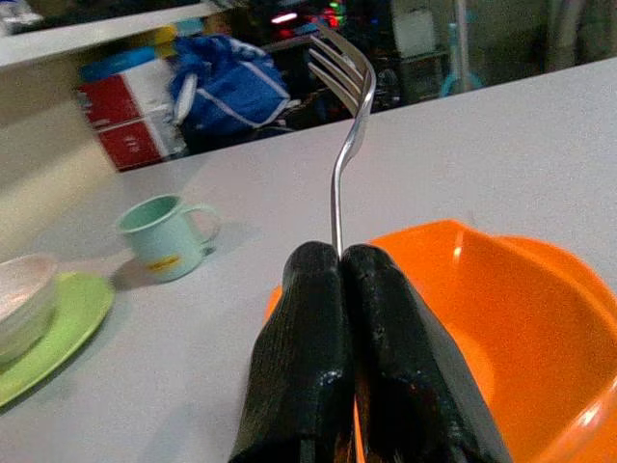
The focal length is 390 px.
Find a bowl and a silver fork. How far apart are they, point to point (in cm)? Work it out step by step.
Bowl: pixel (26, 277), depth ≈ 43.0 cm
Silver fork: pixel (350, 77), depth ≈ 13.2 cm
Offset across the image ≈ 34.3 cm
Depth offset = 43.0 − 13.2 = 29.8 cm
Distance = √(offset across the image² + depth offset²) = √(34.3² + 29.8²) = 45.4 cm
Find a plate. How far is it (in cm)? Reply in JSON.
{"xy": [84, 294], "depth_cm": 44.7}
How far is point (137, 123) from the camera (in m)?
0.904
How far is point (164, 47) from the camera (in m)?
0.972
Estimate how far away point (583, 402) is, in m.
0.170
